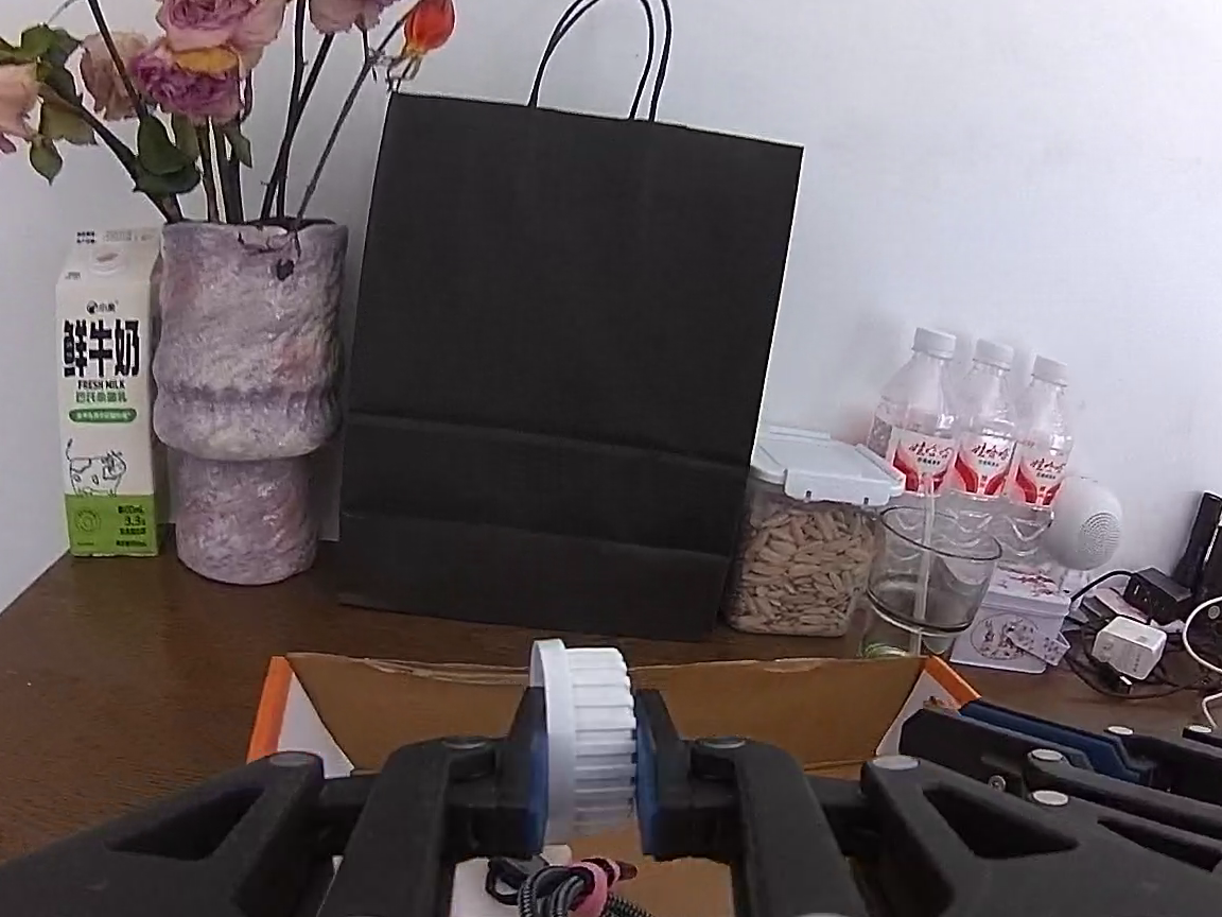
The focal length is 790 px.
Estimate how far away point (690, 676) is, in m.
0.36
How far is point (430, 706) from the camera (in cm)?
33.8
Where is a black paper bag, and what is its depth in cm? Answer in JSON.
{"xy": [568, 287], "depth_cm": 45.5}
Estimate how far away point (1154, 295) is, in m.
0.58
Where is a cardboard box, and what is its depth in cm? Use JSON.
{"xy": [349, 712], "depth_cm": 33.1}
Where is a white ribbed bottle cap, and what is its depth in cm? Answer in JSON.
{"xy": [586, 684], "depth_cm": 12.5}
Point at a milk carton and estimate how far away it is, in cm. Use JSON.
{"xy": [108, 272], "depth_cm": 44.0}
